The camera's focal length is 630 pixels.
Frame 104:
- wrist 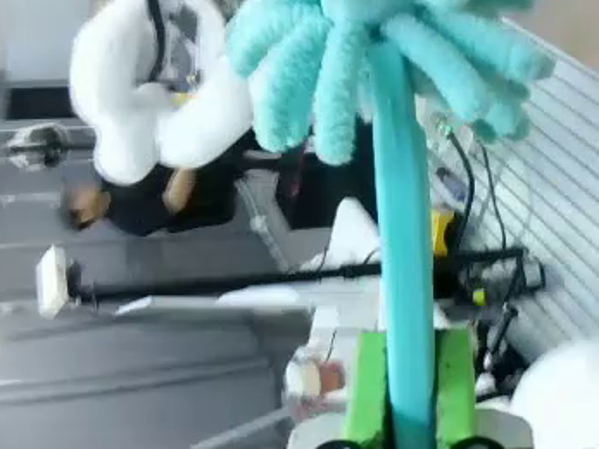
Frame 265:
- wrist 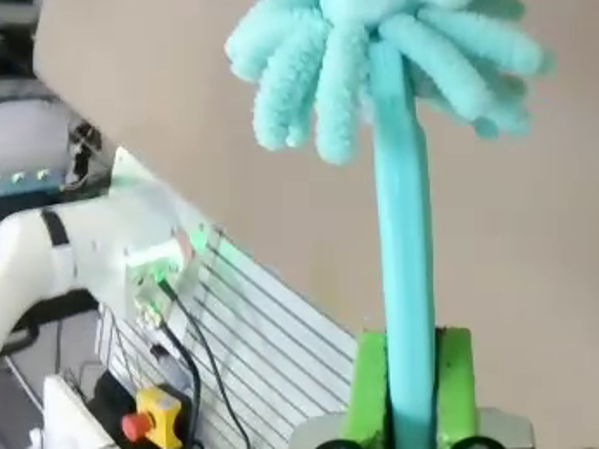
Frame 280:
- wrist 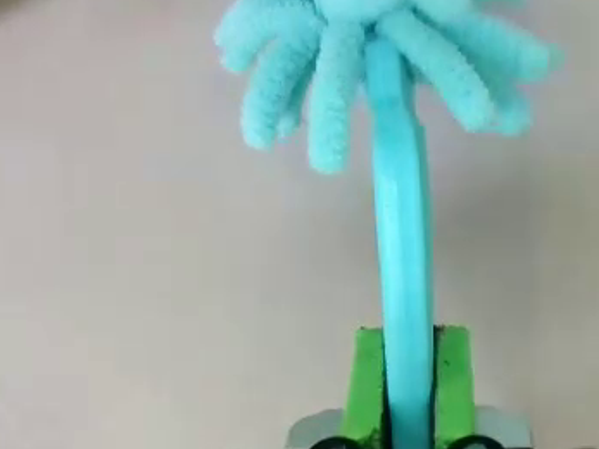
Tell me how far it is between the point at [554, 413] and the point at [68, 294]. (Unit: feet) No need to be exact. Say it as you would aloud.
One foot
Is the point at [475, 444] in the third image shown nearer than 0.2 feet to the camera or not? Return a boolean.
False
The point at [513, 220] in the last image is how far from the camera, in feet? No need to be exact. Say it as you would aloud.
One foot
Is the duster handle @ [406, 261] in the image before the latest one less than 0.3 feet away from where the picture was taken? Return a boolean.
False
